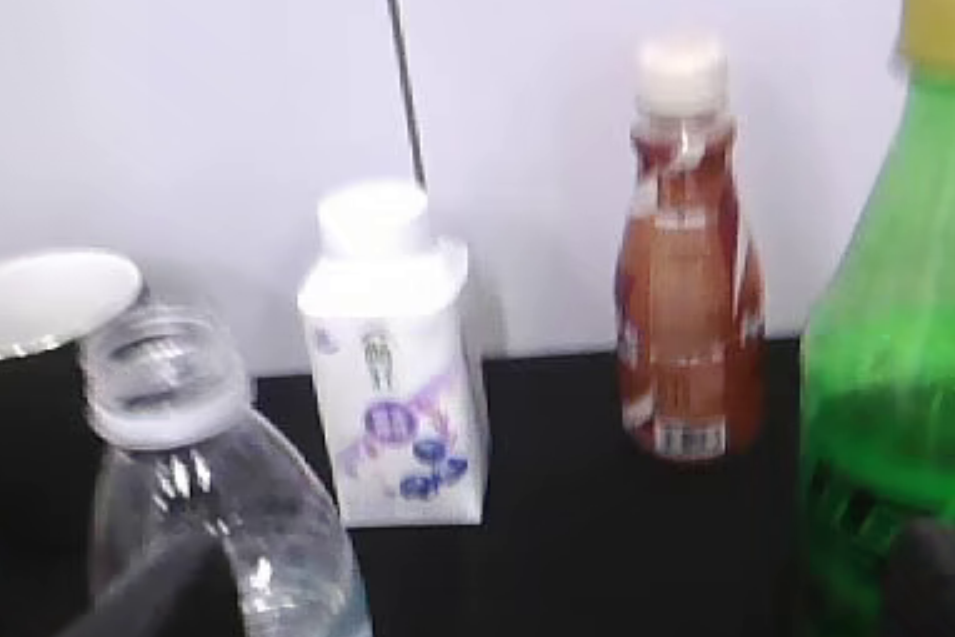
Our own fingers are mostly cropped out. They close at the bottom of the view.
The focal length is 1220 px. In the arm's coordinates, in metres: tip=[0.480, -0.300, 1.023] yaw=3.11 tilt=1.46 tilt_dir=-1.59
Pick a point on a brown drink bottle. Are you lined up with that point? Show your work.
Brown drink bottle: pixel (686, 330)
Going straight down, the gripper lands: below the picture
Offset right in the picture ≈ 0.030 m
Offset up in the picture ≈ 0.284 m
Picture right, in the arm's axes = (cos(yaw), sin(yaw)) = (cos(3.11), sin(3.11)) = (-1.000, 0.032)
Picture up, in the arm's axes = (-sin(yaw), cos(yaw)) = (-0.032, -1.000)
Move = offset right * picture right + offset up * picture up = 0.030 * (-1.000, 0.032) + 0.284 * (-0.032, -1.000) = (-0.039, -0.283) m
Goal = tip + move = (0.480, -0.300) + (-0.039, -0.283) = (0.441, -0.583) m
Distance to move = sqrt((-0.039)^2 + (-0.283)^2) = 0.286 m
Lined up (within 0.02 m)? 0.286 >= 0.02, so no
